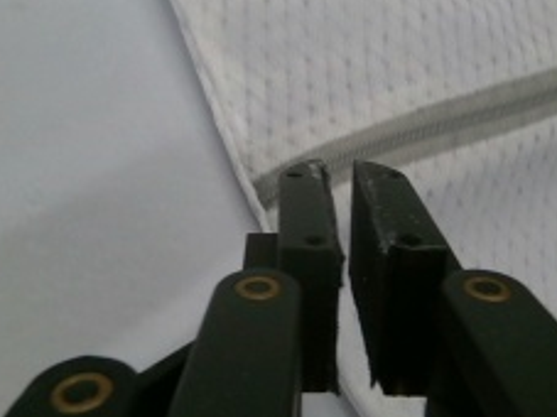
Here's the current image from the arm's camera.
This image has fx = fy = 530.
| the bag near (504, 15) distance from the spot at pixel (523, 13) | 0.01m |
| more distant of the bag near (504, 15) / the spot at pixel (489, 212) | The bag near (504, 15) |
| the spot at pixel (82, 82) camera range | 0.15m |
